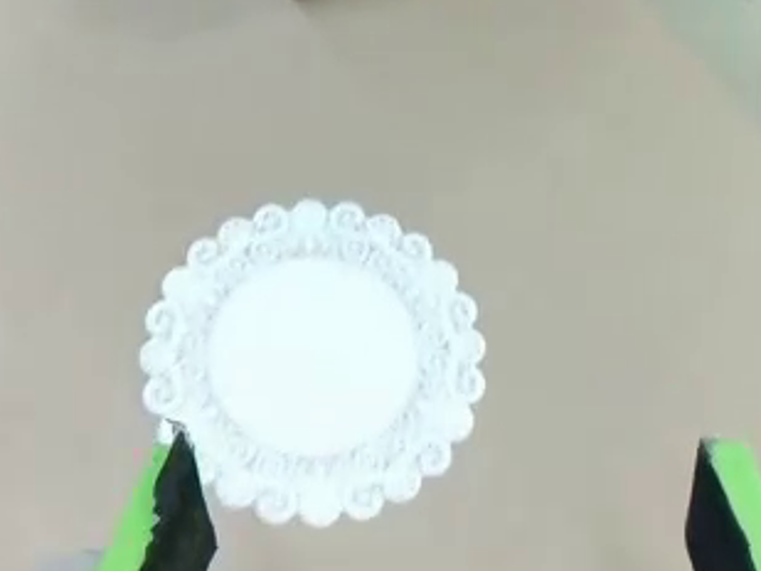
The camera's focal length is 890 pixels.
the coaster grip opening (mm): 97
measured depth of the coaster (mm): 250
